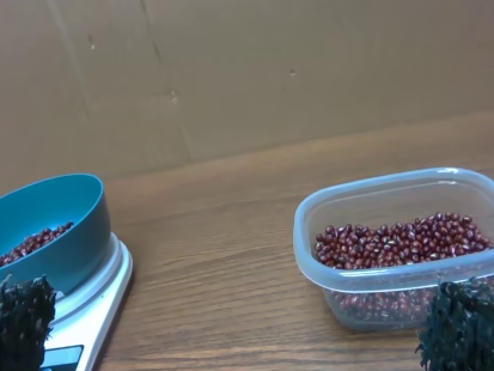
**How deep is the bright blue bowl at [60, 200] relative to the fingertips, in the gripper's pointing direction? Tell me briefly.**
Estimated 31.2 cm.

**How deep is the white scale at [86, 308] relative to the fingertips, in the gripper's pointing direction? Tell me briefly.**
Estimated 19.1 cm.

**Across and up/down, how far is the white scale from where the TCP is pointing? Tell me briefly.**
14.5 cm left and 19.9 cm down should do it.

**How far should you strafe to line up with the bright blue bowl? Tell me briefly.**
Maybe 21.4 cm left.

